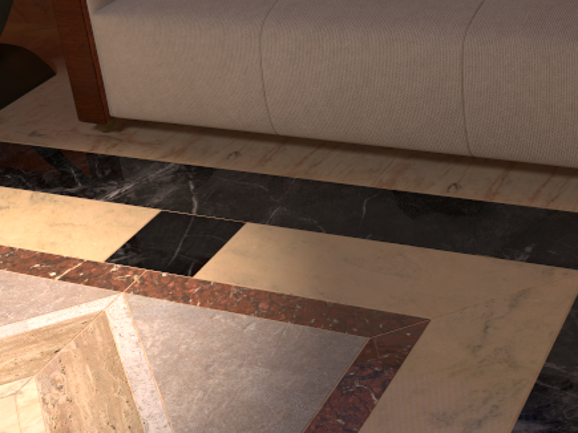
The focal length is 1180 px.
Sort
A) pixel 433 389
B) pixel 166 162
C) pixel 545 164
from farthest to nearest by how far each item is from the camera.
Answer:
pixel 166 162 > pixel 545 164 > pixel 433 389

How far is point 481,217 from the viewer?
2641mm

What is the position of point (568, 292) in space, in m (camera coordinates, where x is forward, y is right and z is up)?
(2.34, 0.55, -0.15)

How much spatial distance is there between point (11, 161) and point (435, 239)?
1272 mm

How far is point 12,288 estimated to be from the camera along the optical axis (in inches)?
104

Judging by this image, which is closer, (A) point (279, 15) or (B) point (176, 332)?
(B) point (176, 332)

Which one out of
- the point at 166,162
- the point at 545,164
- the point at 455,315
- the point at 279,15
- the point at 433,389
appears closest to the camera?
the point at 433,389

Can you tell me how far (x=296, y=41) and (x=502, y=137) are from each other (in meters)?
0.55

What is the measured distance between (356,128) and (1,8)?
1421mm

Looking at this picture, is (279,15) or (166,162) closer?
(279,15)

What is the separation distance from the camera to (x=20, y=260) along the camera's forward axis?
2.74 m

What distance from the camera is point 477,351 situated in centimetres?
221

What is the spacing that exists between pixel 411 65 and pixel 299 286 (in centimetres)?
60

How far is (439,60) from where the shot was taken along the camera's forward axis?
2663 millimetres

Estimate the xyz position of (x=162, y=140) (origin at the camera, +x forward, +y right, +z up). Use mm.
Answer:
(3223, -344, 210)

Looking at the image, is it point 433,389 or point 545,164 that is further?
point 545,164

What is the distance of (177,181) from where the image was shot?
299cm

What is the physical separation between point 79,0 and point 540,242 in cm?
137

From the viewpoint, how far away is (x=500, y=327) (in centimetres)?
227

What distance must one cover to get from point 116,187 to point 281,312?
2.54ft

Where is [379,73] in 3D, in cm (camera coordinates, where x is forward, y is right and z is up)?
(275, 21, 34)

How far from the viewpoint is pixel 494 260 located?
248cm

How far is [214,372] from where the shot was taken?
7.44ft
